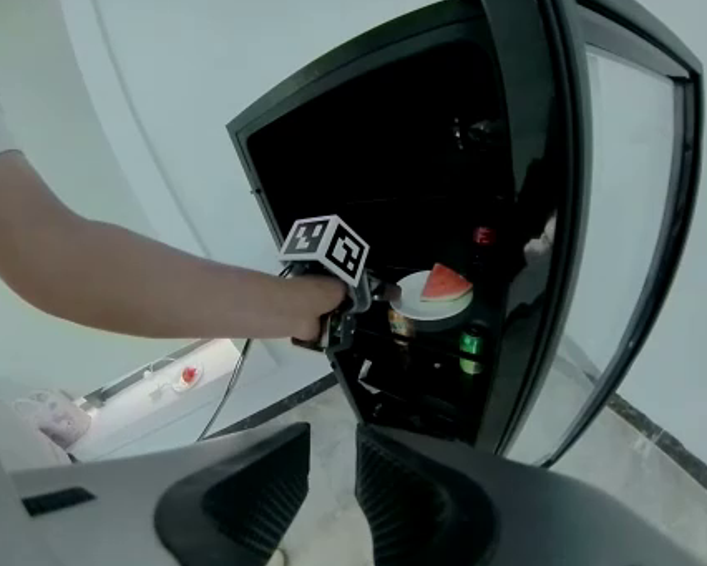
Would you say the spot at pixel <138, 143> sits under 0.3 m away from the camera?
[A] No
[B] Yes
[A]

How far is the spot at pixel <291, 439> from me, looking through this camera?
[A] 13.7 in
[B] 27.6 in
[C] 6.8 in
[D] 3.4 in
[D]

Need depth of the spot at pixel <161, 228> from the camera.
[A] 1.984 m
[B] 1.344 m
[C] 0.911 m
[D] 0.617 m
[D]

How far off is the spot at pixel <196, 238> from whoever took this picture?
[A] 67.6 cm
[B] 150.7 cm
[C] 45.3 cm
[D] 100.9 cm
[A]

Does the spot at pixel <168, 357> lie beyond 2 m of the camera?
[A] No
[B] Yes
[A]

